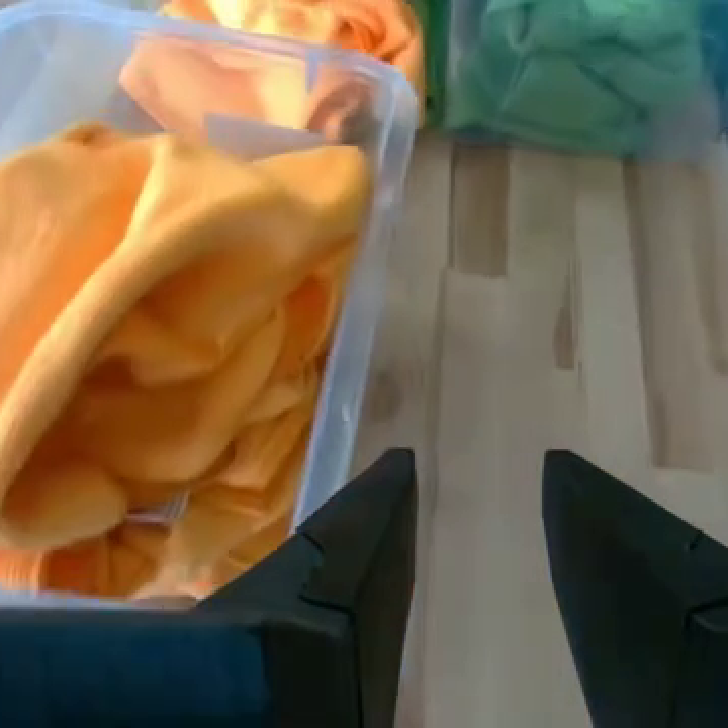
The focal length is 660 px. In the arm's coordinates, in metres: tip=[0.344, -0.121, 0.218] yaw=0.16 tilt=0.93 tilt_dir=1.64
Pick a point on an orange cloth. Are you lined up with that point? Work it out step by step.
Orange cloth: at (65, 324)
Going straight down, the gripper lands at: (397, 680)
Error right in the picture ~ -0.103 m
Error up in the picture ~ 0.063 m
Picture right, in the arm's axes = (cos(yaw), sin(yaw)) = (cos(0.16), sin(0.16)) = (0.987, 0.159)
Picture up, in the arm's axes = (-sin(yaw), cos(yaw)) = (-0.159, 0.987)
Move = error right * picture right + error up * picture up = -0.103 * (0.987, 0.159) + 0.063 * (-0.159, 0.987) = (-0.112, 0.046) m
Target = tip + move = (0.344, -0.121) + (-0.112, 0.046) = (0.232, -0.075) m
Length of the move = sqrt((-0.112)**2 + 0.046**2) = 0.121 m
Lined up (within 0.02 m)? 0.121 >= 0.02, so no
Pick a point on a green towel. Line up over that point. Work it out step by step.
Green towel: at (577, 67)
Going straight down, the gripper lands at: (397, 680)
Error right in the picture ~ 0.109 m
Error up in the picture ~ 0.366 m
Picture right, in the arm's axes = (cos(yaw), sin(yaw)) = (cos(0.16), sin(0.16)) = (0.987, 0.159)
Picture up, in the arm's axes = (-sin(yaw), cos(yaw)) = (-0.159, 0.987)
Move = error right * picture right + error up * picture up = 0.109 * (0.987, 0.159) + 0.366 * (-0.159, 0.987) = (0.049, 0.379) m
Target = tip + move = (0.344, -0.121) + (0.049, 0.379) = (0.393, 0.258) m
Length of the move = sqrt(0.049**2 + 0.379**2) = 0.382 m
Lined up to begin with (within 0.02 m)? 0.382 >= 0.02, so no
